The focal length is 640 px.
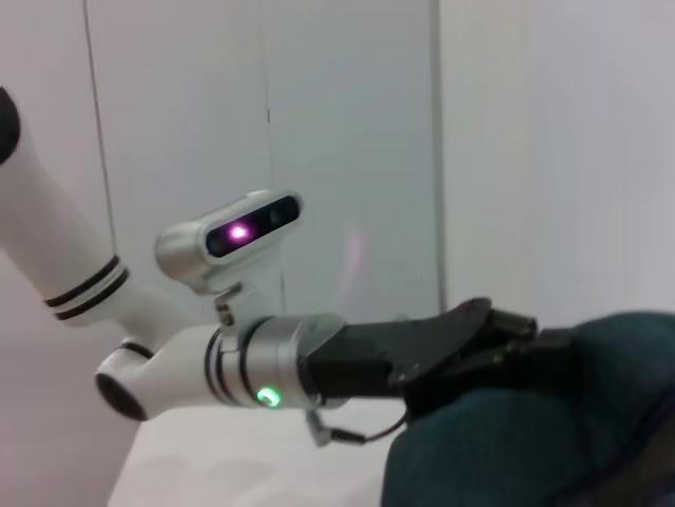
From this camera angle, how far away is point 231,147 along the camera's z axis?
1.263 metres

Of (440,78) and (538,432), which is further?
(440,78)

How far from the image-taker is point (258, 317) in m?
0.404

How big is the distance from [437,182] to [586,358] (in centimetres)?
105.7

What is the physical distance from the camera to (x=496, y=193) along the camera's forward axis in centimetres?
105.1

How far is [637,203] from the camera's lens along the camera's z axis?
28.14 inches

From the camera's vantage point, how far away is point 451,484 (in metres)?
0.212

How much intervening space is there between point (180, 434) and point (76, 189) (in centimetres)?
76.4

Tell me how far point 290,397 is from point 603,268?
548 mm

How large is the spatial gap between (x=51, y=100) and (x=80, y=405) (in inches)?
27.21

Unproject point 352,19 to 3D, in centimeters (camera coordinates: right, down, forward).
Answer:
(1.7, -46.1, 125.2)

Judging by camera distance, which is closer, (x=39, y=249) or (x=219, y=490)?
(x=39, y=249)

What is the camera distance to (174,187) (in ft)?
4.165

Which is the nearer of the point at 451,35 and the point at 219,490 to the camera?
the point at 219,490

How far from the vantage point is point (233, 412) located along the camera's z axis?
718 mm

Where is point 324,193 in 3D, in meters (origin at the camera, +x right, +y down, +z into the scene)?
(-0.040, -0.126, 1.289)

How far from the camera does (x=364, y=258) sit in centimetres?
131.8

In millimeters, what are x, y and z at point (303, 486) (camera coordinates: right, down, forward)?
(-35, 199, 556)

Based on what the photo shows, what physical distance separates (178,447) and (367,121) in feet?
2.670

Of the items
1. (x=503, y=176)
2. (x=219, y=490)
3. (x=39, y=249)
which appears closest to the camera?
(x=39, y=249)

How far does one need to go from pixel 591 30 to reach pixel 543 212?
0.825 ft

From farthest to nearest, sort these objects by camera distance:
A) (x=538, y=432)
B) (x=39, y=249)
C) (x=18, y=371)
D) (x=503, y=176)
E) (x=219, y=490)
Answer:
(x=18, y=371) → (x=503, y=176) → (x=219, y=490) → (x=39, y=249) → (x=538, y=432)

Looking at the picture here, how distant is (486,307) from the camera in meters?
0.318
